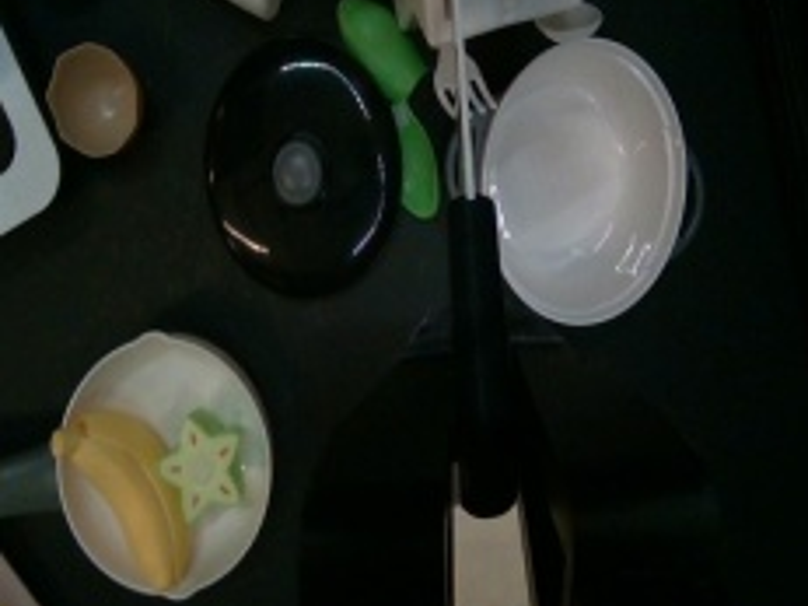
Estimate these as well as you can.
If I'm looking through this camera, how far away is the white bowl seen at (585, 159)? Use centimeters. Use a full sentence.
Along the camera's viewing axis, the white bowl seen at (585, 159) is 34.0 centimeters out.

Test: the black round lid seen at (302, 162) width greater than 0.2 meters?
Nope

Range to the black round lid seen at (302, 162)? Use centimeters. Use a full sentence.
The black round lid seen at (302, 162) lies at roughly 29.2 centimeters from the camera.

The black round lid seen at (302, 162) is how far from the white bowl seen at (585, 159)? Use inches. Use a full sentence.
The real-world distance between the white bowl seen at (585, 159) and the black round lid seen at (302, 162) is approximately 6.7 inches.

